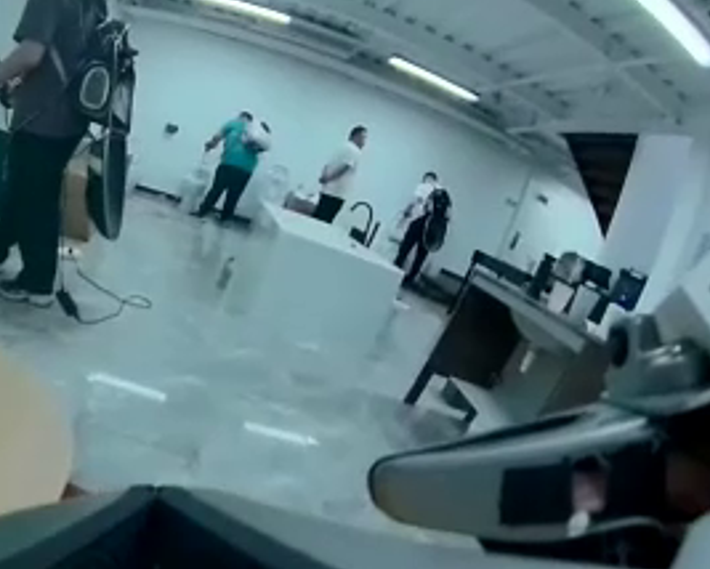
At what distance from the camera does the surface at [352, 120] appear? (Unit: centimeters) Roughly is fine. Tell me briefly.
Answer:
The z-distance from the camera to the surface at [352, 120] is 505 cm.
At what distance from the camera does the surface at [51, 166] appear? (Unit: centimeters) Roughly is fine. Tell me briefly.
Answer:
The z-distance from the camera to the surface at [51, 166] is 118 cm.
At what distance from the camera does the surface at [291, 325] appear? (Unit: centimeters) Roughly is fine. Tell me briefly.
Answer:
The z-distance from the camera to the surface at [291, 325] is 230 cm.
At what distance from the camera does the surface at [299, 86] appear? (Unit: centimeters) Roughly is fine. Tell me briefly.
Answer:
The z-distance from the camera to the surface at [299, 86] is 471 cm.
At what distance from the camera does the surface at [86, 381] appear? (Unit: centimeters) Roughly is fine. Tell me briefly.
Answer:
The z-distance from the camera to the surface at [86, 381] is 107 cm.
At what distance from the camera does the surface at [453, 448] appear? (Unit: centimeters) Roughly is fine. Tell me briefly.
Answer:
The z-distance from the camera to the surface at [453, 448] is 16 cm.
